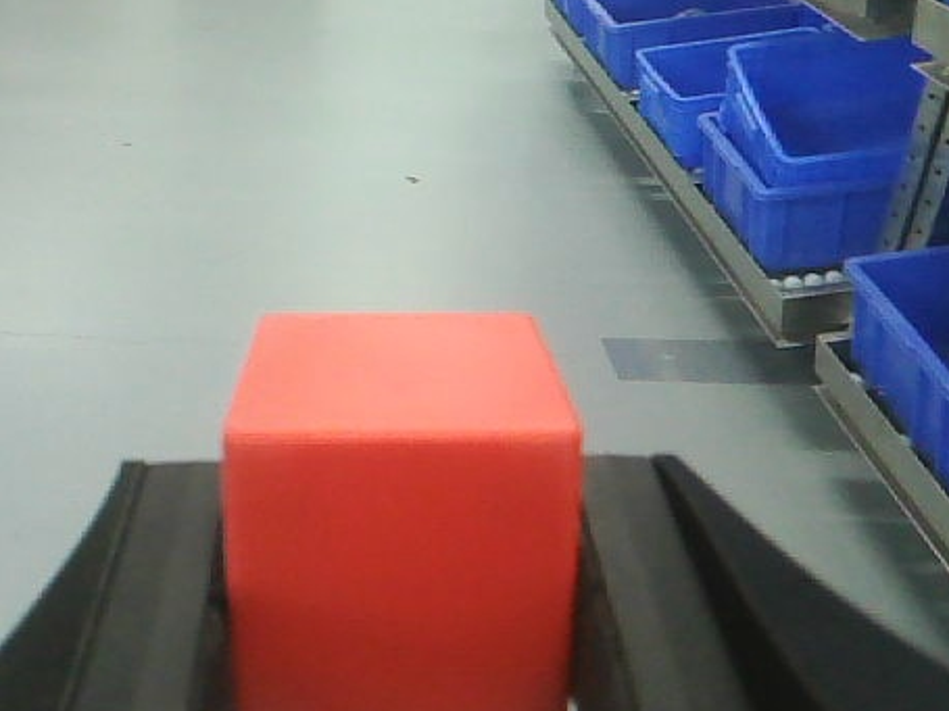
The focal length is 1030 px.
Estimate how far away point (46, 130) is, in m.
2.66
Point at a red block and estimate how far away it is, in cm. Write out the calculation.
Pixel: (401, 472)
Edges: (226, 524), (578, 524)
Size in the image = 578 − 226 = 352 px
Actual size ≈ 3.4 cm
Distance = focal length × actual size ÷ size in the image = 1030 × 3.4 ÷ 352 = 9.9 cm
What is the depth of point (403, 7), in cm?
374.8
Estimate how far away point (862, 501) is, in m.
1.56
